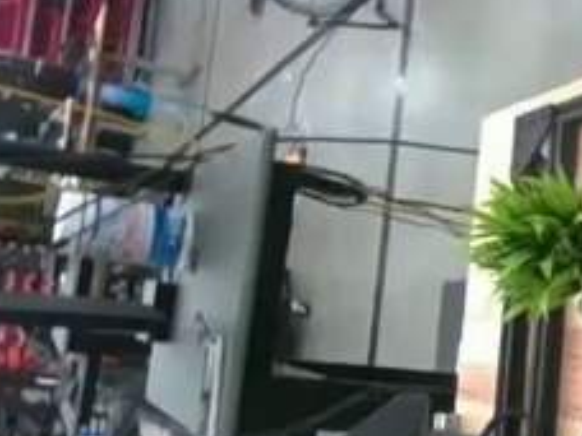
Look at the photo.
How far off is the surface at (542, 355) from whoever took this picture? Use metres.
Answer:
about 0.71 metres
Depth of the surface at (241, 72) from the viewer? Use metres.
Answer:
about 5.13 metres
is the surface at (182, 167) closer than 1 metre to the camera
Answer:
no
